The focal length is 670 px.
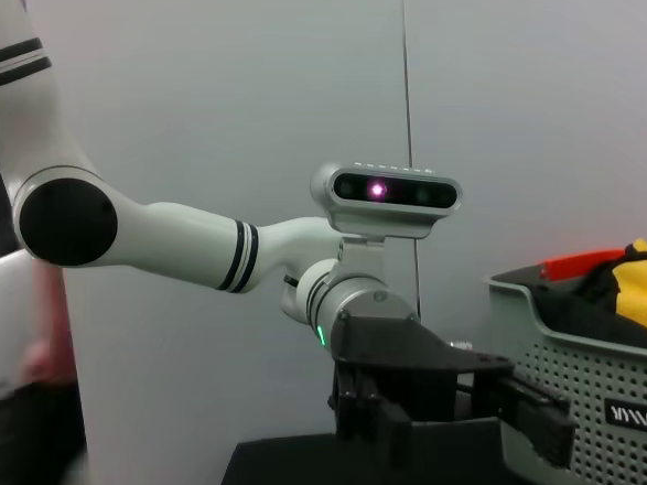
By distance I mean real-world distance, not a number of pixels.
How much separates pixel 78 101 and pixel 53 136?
329 mm

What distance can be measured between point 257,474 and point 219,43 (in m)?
0.437

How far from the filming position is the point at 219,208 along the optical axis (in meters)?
0.729

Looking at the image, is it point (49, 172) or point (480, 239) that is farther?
point (480, 239)

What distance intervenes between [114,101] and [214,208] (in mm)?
152

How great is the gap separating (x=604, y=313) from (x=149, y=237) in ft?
1.124

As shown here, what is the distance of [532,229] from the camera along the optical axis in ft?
2.437

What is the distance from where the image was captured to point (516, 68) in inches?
28.41

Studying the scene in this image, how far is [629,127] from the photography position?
746 mm

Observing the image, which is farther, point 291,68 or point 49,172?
point 291,68

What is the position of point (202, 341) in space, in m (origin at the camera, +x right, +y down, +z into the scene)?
(-0.134, 0.109, 0.742)

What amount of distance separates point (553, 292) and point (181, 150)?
1.336 ft

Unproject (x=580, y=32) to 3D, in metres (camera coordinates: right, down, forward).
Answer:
(0.279, -0.228, 0.725)

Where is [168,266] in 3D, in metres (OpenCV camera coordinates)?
(-0.100, 0.015, 0.432)

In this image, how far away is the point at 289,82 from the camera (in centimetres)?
71.2

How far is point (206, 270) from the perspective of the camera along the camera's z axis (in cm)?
44.1

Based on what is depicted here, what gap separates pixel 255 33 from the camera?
705 mm

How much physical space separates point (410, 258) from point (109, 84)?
1.216 ft

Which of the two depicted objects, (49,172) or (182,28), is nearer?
(49,172)

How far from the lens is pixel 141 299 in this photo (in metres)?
0.735

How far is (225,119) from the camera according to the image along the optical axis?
717 mm
